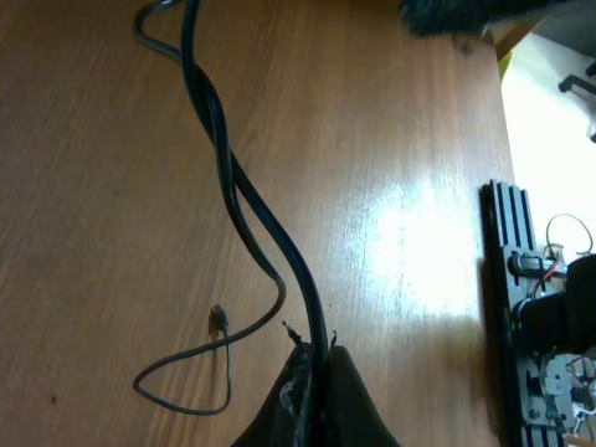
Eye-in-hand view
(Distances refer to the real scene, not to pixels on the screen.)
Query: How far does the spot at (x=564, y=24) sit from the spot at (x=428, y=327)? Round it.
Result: 275 centimeters.
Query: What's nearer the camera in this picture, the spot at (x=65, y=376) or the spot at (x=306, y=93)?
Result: The spot at (x=65, y=376).
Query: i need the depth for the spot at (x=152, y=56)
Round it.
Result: 48 centimeters.
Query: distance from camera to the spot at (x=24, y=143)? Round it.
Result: 40 centimeters.
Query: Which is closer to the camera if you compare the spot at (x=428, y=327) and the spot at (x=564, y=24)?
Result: The spot at (x=428, y=327).
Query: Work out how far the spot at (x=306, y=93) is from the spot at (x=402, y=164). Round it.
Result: 16 centimeters.
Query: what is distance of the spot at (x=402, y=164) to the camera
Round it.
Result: 52 centimeters.
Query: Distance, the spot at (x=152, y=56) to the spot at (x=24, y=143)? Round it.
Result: 17 centimeters.
